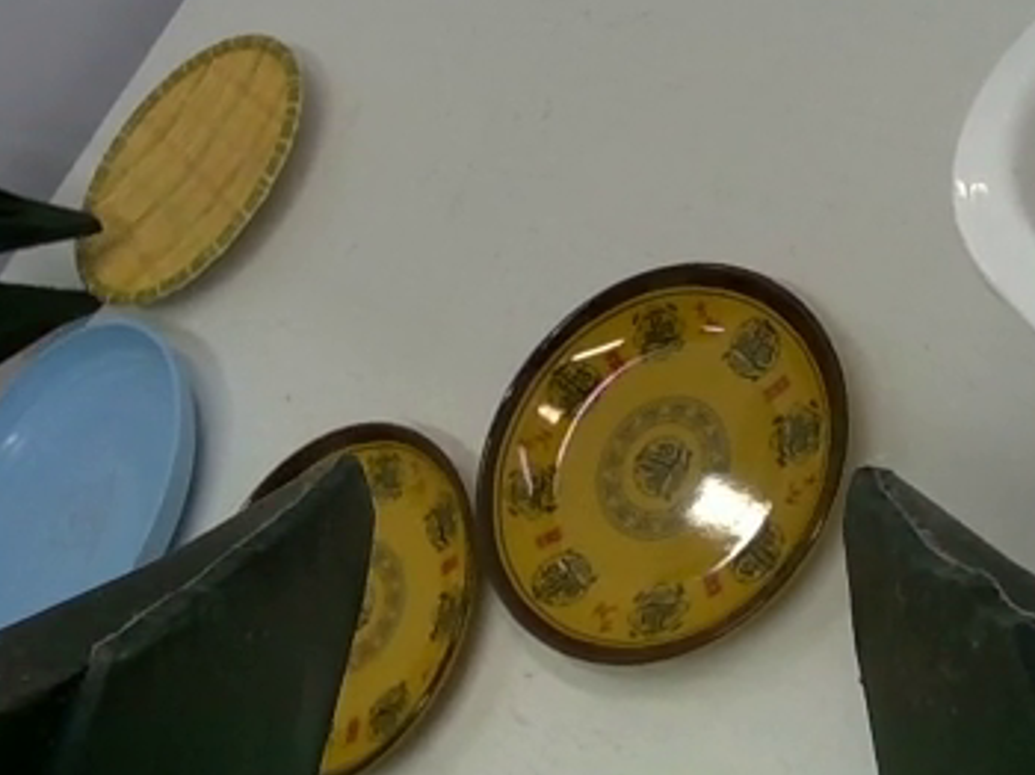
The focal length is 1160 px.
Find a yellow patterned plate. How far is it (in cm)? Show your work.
Pixel: (663, 459)
Endpoints: (568, 653), (755, 277)
Size in the image = sqrt((755 - 568)^2 + (653 - 277)^2) = 420 px
Real size: about 14.9 cm
Distance = focal length * real size / size in the image = 1160 * 14.9 / 420 = 41.2 cm
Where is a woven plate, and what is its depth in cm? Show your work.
Pixel: (190, 167)
Endpoints: (98, 297), (280, 42)
Size in the image = sqrt((280 - 98)^2 + (297 - 42)^2) = 313 px
Real size: about 17.8 cm
Distance = focal length * real size / size in the image = 1160 * 17.8 / 313 = 66.0 cm
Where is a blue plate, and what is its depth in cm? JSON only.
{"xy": [66, 492], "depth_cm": 60.8}
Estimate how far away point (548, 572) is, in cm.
42.5
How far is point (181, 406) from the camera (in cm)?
56.4
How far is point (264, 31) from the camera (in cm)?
72.3
